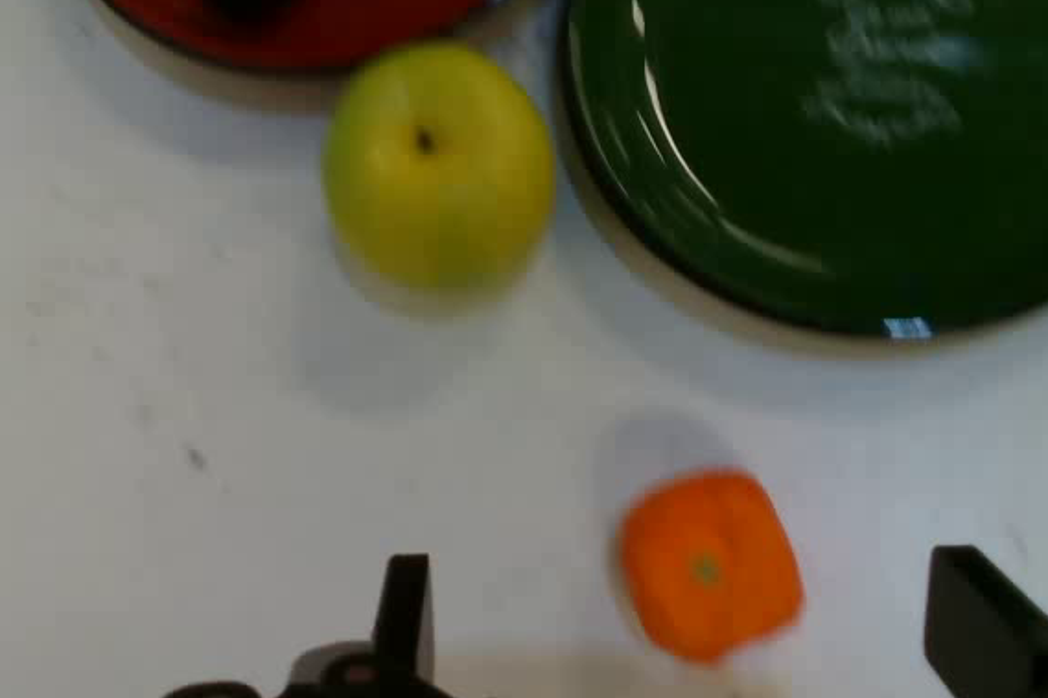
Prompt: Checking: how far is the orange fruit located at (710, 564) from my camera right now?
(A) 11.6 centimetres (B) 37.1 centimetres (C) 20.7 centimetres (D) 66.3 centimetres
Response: B

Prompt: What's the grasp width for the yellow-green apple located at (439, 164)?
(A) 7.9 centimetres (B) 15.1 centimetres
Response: A

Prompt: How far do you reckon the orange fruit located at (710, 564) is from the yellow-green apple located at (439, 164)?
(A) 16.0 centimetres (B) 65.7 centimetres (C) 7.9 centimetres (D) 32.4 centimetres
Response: A

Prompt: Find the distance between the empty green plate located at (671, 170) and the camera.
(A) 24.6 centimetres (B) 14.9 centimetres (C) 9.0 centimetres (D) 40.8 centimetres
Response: D

